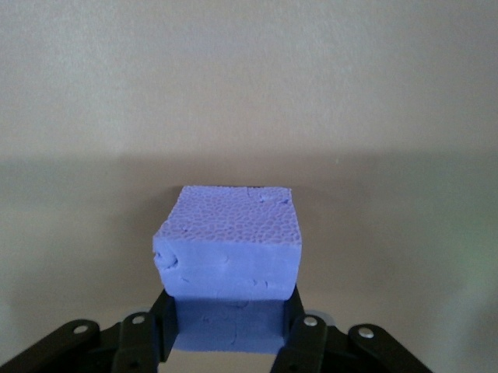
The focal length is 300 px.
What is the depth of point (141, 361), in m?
0.085
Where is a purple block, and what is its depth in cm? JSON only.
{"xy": [227, 244], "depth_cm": 12.4}
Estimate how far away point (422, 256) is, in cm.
21.2
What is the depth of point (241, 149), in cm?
17.9
